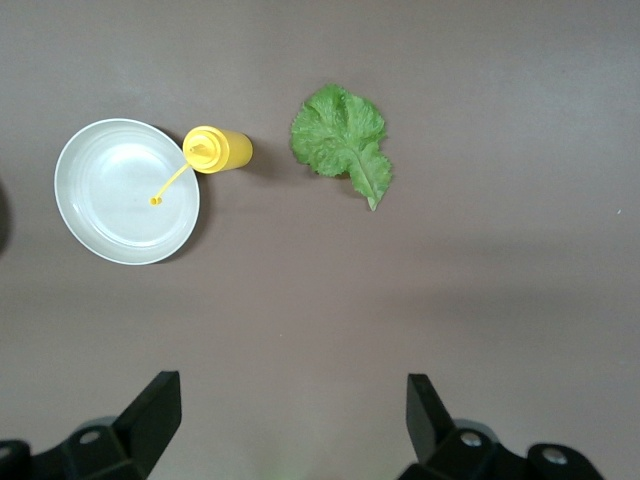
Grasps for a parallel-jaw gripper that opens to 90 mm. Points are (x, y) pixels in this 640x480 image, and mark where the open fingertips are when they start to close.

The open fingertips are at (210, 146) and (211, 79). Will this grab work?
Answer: No

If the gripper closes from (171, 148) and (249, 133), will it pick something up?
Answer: Yes

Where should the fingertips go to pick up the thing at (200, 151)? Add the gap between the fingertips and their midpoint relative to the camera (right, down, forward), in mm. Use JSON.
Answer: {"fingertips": [[211, 117], [212, 181]], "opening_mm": 67, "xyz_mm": [-117, -97, 410]}

